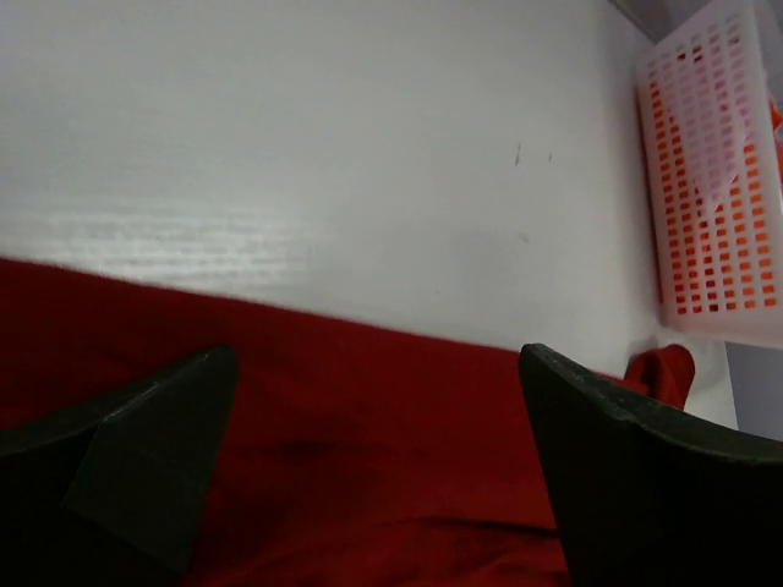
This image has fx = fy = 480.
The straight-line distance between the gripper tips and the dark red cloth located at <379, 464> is six centimetres.
